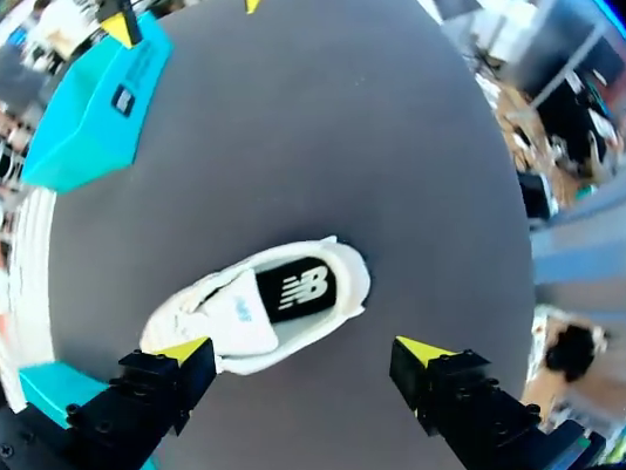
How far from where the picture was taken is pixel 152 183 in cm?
33.1

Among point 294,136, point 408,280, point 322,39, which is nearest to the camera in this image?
point 408,280

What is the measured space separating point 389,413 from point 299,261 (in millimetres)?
230

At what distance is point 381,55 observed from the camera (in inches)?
13.80

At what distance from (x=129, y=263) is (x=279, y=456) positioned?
0.368 meters

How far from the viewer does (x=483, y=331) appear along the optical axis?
258mm

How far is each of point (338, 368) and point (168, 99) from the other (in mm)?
536

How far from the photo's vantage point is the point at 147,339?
0.221 meters

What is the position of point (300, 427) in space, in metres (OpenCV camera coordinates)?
(-0.014, 0.248, 0.250)

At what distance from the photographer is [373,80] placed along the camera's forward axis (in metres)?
0.339

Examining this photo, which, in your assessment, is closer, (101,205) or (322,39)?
(101,205)

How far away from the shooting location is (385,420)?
245 millimetres

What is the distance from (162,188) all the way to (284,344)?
0.979 feet

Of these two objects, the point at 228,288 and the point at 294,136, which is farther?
the point at 294,136

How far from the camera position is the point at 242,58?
0.372 metres

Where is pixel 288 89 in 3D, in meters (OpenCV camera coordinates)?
(-0.036, -0.231, 0.344)

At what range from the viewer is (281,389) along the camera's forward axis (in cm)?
26.3

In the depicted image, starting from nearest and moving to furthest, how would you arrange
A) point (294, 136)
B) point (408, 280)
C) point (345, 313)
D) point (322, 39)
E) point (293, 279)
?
point (345, 313), point (293, 279), point (408, 280), point (294, 136), point (322, 39)

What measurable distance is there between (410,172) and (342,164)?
0.300ft

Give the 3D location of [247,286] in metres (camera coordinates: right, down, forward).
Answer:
(-0.053, 0.042, 0.193)

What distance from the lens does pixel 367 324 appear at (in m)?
0.273

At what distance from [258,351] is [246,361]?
14 mm

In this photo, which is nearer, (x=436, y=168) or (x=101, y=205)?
(x=436, y=168)
